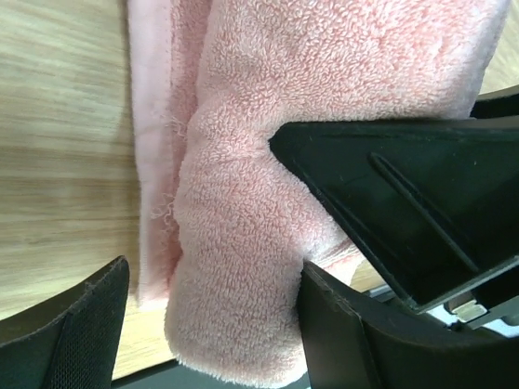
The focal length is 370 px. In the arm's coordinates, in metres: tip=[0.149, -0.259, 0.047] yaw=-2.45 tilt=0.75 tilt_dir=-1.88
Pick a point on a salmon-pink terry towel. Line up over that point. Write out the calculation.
Salmon-pink terry towel: pixel (228, 70)
Where the gripper would land: (214, 269)
Gap right in the picture ≈ 0.012 m
Gap up in the picture ≈ 0.074 m
Picture right, in the arm's axes = (cos(yaw), sin(yaw)) = (cos(-2.45), sin(-2.45)) = (-0.770, -0.638)
Picture up, in the arm's axes = (-sin(yaw), cos(yaw)) = (0.638, -0.770)
Move = gap right * picture right + gap up * picture up = 0.012 * (-0.770, -0.638) + 0.074 * (0.638, -0.770) = (0.038, -0.065) m
Goal = tip + move = (0.149, -0.259) + (0.038, -0.065) = (0.187, -0.324) m
Distance to move = sqrt(0.038^2 + (-0.065)^2) = 0.075 m
Lined up to begin with (within 0.02 m)? 0.075 >= 0.02, so no
